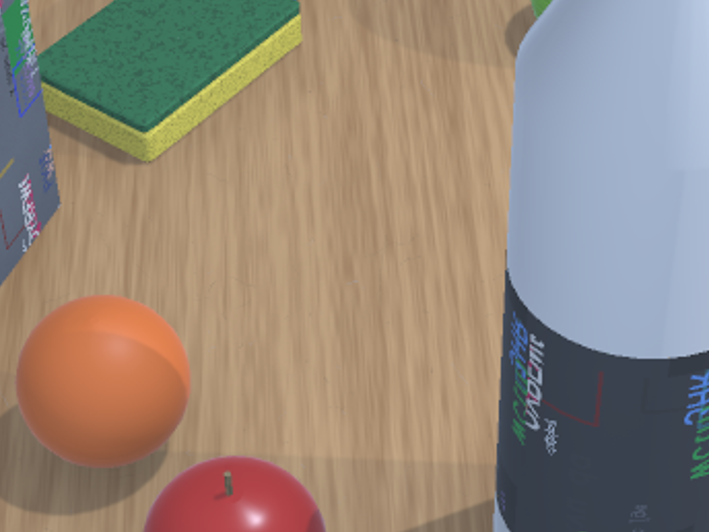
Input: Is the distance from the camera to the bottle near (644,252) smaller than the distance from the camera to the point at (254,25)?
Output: Yes
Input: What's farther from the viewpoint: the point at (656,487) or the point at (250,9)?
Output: The point at (250,9)
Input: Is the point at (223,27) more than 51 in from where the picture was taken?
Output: No
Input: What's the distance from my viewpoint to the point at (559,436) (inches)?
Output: 26.4 in
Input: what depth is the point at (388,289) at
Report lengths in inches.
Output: 34.5 in
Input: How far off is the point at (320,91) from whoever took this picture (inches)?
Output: 38.3 in
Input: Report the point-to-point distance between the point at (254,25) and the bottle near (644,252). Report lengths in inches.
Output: 16.0 in
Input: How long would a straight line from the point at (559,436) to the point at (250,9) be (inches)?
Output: 14.8 in
